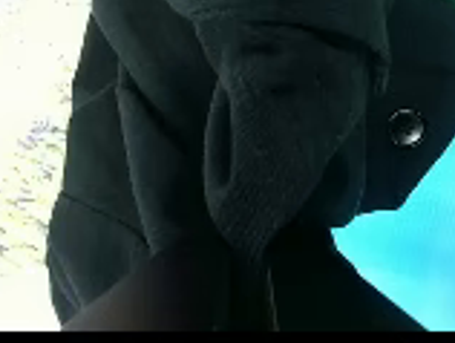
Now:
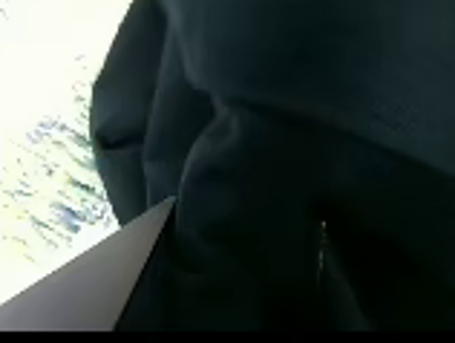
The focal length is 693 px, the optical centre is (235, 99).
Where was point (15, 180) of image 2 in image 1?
[16, 188]
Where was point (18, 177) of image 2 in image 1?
[18, 185]
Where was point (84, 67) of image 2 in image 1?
[67, 67]
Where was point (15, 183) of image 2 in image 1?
[16, 191]
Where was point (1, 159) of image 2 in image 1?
out of view
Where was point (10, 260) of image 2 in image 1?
[23, 268]
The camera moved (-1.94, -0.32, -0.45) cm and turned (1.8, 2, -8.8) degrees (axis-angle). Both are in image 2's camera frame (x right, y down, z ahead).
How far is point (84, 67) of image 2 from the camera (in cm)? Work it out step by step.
Match in image 1: (67, 67)
Lens distortion: small
Corrected for the turn = (67, 67) rotated by (-1.8, -2, 8.8) degrees = (47, 61)
Shift in x = 47 - 84 = -37 px
Pixels from centre = 47 - 235 = -188 px
Depth = (focal length * move right - pixels from centre * move ahead) / shift = (693 * (-1.94) - (-188) * (-0.45)) / (-37) = (-1344.42 - 84.6) / (-37) = -1429.02 / (-37) = 38.6 cm
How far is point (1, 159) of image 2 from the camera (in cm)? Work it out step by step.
Match in image 1: out of view, so can't triangulate
Depth ~ 38.4 cm
